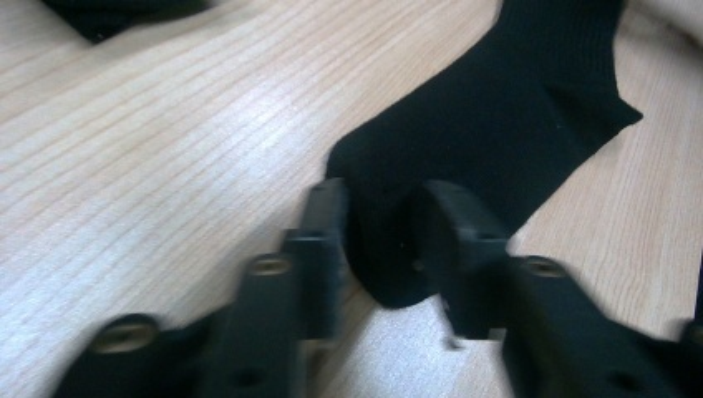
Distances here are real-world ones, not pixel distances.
[INFO] pixel (226, 121) / pixel (581, 292) distance: 11.7 cm
[INFO] farther one between pixel (586, 150) and pixel (2, 126): Pixel (586, 150)
[INFO] camera depth of pixel (581, 292): 6.2 cm
[INFO] camera depth of pixel (226, 121): 13.0 cm
[INFO] nearer to lens (pixel (531, 63) / pixel (183, 105)): Pixel (183, 105)
[INFO] true distance pixel (183, 105) to pixel (531, 63): 17.6 cm
